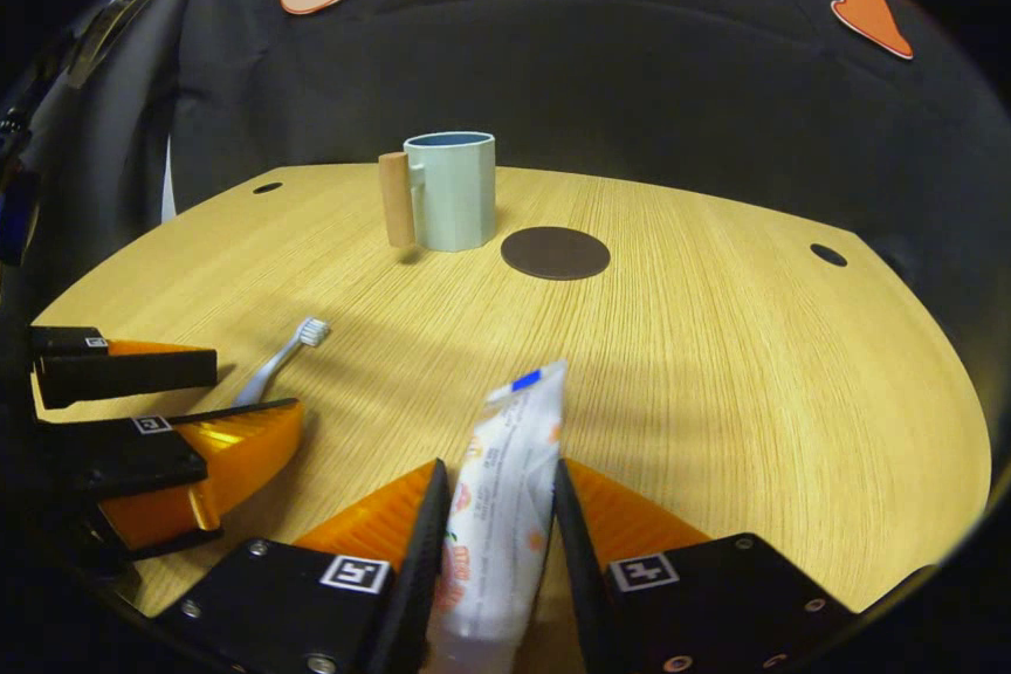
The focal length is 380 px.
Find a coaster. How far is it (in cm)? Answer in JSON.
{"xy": [556, 253], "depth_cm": 31.8}
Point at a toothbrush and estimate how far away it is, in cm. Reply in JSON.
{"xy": [313, 334], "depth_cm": 22.6}
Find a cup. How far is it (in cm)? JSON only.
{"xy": [449, 188], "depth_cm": 28.2}
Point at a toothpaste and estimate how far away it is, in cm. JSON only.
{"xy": [500, 530], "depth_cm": 10.5}
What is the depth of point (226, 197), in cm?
51.7
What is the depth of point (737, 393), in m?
0.187
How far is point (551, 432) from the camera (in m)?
0.152
